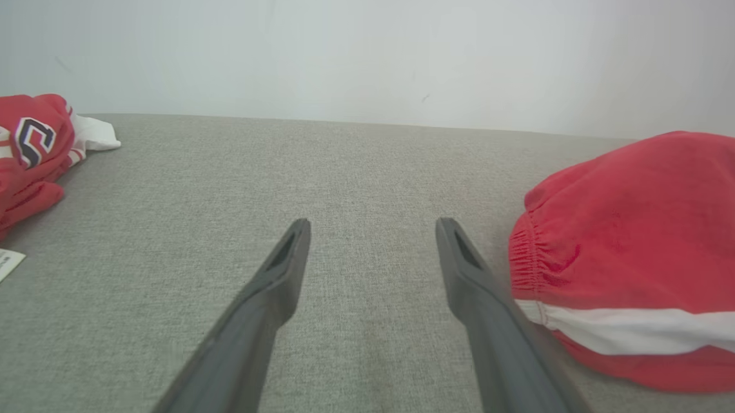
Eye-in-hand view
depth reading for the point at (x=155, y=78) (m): 0.503
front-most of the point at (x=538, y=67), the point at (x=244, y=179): point at (x=244, y=179)
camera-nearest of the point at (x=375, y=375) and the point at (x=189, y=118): point at (x=375, y=375)
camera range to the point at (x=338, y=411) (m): 0.138
